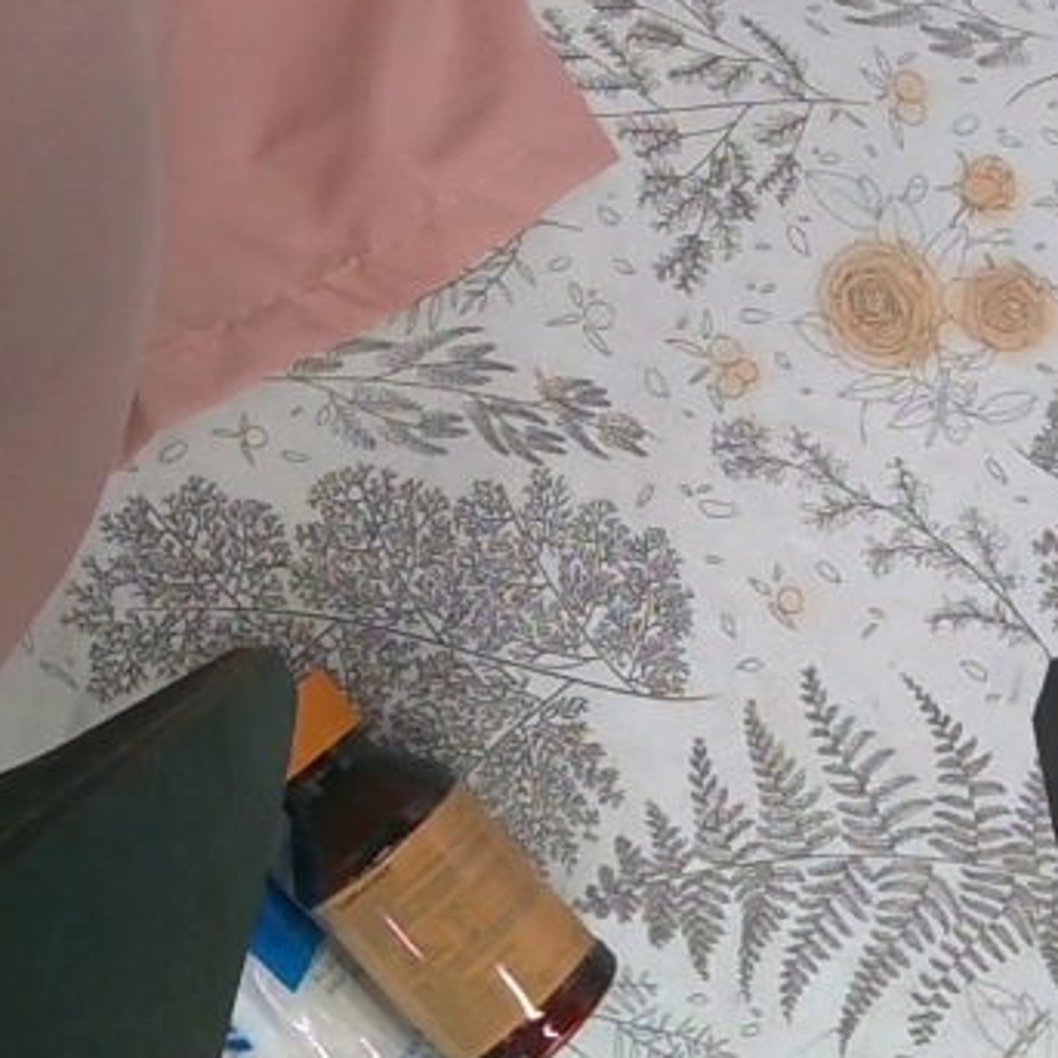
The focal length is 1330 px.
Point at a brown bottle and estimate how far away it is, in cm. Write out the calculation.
Position in the image: (433, 899)
Opposite edges: (340, 944), (485, 815)
Size in pixels = sqrt((485 - 340)^2 + (944 - 815)^2) = 194 px
True size: about 4.1 cm
Depth = focal length * true size / size in pixels = 1330 * 4.1 / 194 = 28.1 cm
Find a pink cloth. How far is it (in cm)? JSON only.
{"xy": [195, 121], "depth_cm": 33.4}
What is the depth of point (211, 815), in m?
0.125
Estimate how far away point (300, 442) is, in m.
0.338
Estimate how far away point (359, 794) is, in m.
0.294
